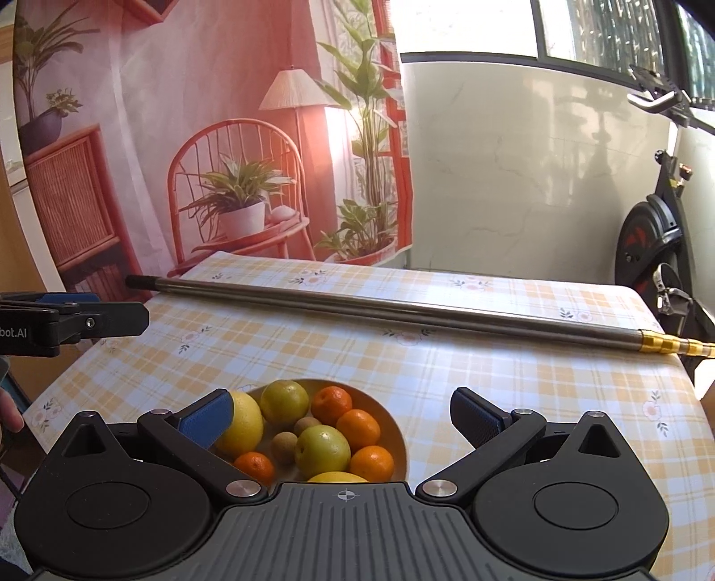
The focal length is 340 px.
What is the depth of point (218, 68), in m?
0.647
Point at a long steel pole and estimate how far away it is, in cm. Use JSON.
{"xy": [380, 310], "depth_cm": 45.2}
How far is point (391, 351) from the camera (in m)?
0.405
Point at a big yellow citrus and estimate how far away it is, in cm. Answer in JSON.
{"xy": [243, 422], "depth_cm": 27.5}
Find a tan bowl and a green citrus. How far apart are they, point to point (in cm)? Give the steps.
Tan bowl: at (398, 435), depth ≈ 27.1 cm
Green citrus: at (285, 400), depth ≈ 30.1 cm
Offset across the image ≈ 10.4 cm
Depth offset = 30.1 - 27.1 = 3.0 cm
Straight-line distance = sqrt(offset across the image^2 + depth offset^2) = sqrt(10.4^2 + 3.0^2) = 10.8 cm
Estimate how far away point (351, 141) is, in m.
1.006
